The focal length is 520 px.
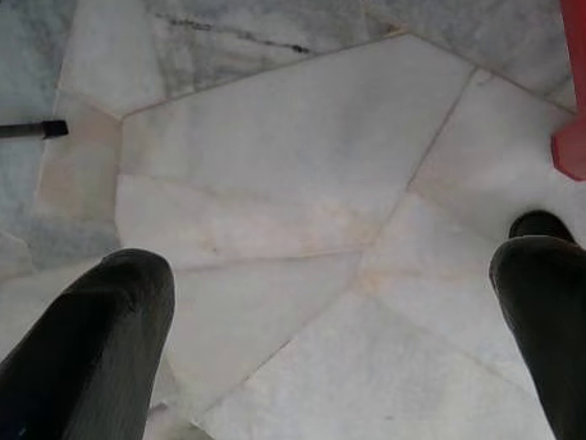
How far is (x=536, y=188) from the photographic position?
0.590 m

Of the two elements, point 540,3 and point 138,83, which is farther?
point 138,83

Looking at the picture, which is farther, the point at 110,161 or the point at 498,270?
the point at 110,161

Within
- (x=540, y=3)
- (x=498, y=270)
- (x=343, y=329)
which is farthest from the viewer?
(x=343, y=329)

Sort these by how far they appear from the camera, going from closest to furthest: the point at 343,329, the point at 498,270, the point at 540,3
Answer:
the point at 498,270 < the point at 540,3 < the point at 343,329

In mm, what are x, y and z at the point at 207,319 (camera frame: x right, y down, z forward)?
(-118, 139, 727)

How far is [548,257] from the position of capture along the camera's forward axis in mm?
87

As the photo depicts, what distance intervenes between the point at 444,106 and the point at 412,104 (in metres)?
0.037

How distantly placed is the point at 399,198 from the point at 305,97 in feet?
0.568

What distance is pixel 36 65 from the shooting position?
2.536 ft

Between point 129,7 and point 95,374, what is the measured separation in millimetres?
744

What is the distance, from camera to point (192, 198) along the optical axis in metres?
0.715

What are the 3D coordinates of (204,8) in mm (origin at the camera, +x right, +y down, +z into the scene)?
(-115, -275, 683)

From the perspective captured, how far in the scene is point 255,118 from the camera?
0.678 metres

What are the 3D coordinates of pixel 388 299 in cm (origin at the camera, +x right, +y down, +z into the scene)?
(12.1, 10.1, 65.1)

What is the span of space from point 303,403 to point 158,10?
56.3 centimetres

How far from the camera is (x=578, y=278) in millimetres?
78

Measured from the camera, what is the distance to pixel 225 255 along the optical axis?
709 mm

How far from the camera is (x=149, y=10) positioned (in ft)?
2.314

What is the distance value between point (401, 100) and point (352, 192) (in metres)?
0.125

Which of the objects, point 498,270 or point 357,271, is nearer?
point 498,270

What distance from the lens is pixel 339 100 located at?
0.644 metres

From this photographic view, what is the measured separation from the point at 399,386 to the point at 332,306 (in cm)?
13.5
